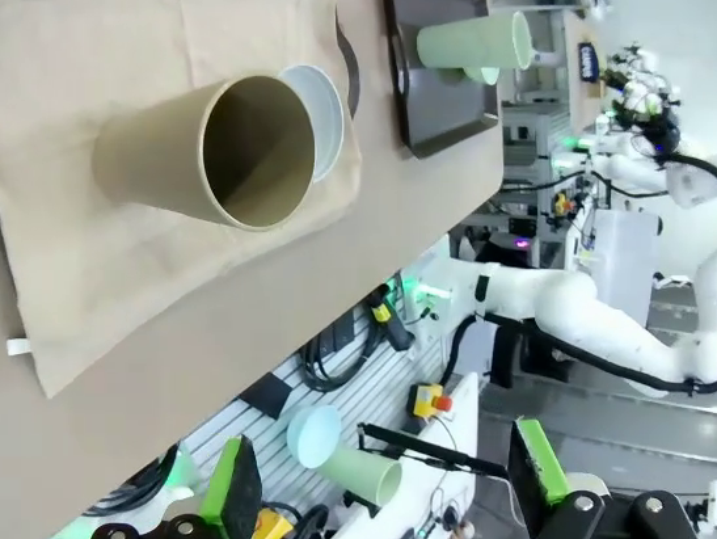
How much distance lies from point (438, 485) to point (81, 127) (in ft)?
4.108

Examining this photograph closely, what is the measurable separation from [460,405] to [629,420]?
3.152 metres

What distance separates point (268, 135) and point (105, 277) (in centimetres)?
16.6

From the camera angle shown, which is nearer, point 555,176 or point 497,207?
point 555,176

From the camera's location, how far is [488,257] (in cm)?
313.8

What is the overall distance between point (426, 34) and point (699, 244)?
472.8cm

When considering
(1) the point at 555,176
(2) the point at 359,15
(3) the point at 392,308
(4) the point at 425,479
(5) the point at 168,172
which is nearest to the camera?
(5) the point at 168,172

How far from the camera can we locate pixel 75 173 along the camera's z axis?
302 millimetres

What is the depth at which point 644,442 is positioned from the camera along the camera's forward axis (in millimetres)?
3288

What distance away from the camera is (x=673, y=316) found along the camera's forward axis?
416.8 centimetres

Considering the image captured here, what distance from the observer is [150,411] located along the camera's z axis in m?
0.388

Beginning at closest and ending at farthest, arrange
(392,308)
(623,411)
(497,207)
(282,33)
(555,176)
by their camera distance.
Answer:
(282,33)
(392,308)
(555,176)
(497,207)
(623,411)

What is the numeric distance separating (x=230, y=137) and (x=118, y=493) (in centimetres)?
43.4

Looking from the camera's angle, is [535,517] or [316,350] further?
[316,350]

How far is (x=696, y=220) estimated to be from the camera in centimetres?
391.5

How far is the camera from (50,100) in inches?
10.77

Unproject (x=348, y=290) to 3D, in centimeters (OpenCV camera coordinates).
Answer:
(-1.4, 2.7, 62.0)

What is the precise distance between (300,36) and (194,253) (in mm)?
261

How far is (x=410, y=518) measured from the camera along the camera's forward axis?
3.624ft

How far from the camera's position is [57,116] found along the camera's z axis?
0.280 metres

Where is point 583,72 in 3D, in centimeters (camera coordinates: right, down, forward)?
(112.9, -98.6, 206.5)

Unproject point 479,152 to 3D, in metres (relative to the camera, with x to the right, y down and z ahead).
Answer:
(0.248, -0.240, 0.940)
